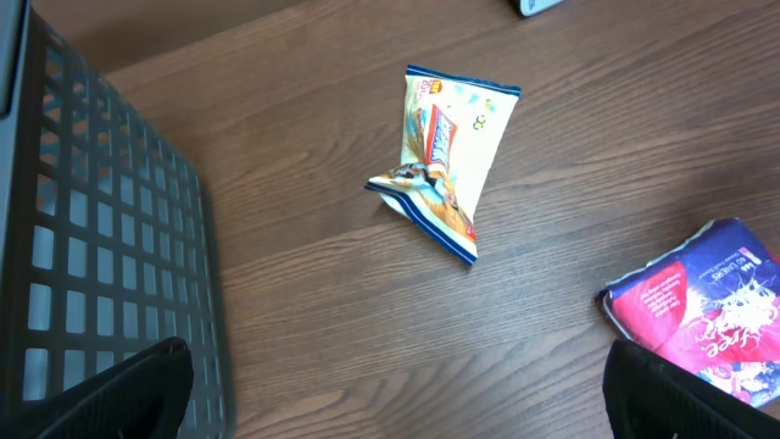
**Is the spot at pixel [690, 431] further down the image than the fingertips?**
Yes.

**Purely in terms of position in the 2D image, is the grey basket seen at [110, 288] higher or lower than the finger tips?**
In the 2D image, the grey basket seen at [110, 288] appears higher than the finger tips.

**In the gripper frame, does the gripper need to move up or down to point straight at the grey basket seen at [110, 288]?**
The gripper should go down.

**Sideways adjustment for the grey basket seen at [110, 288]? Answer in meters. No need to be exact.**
Probably 0.20 m left.

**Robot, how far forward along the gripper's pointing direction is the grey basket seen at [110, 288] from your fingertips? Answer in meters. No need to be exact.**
0.15 m in the pointing direction.

